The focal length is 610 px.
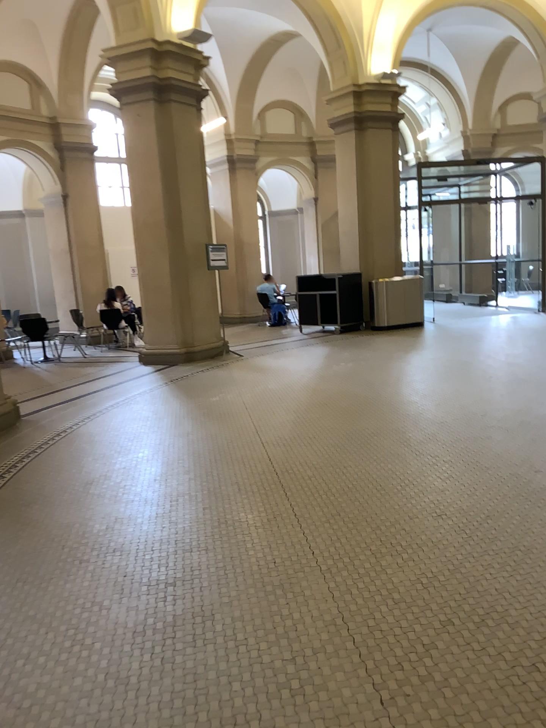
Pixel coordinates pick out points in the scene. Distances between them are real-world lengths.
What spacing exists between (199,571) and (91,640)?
1.98 ft

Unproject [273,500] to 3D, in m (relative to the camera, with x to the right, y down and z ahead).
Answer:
(-0.01, 0.83, 3.63)

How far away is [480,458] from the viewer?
13.6 feet

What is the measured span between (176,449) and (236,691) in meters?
2.83

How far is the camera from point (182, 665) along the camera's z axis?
2.18m

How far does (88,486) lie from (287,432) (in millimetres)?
1650

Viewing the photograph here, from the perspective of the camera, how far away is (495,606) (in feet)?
7.88

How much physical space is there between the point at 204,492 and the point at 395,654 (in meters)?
1.91

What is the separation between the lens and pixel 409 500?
3.48m

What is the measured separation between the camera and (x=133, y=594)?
2.68 meters

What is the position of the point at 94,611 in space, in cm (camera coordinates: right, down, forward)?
(-77, 106, 257)

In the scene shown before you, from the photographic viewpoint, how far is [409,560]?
2805 millimetres

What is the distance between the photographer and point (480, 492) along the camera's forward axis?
3537 mm

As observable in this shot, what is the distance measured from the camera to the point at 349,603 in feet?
8.17

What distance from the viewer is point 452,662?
2094 mm

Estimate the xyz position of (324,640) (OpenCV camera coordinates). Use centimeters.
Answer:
(19, 104, 226)
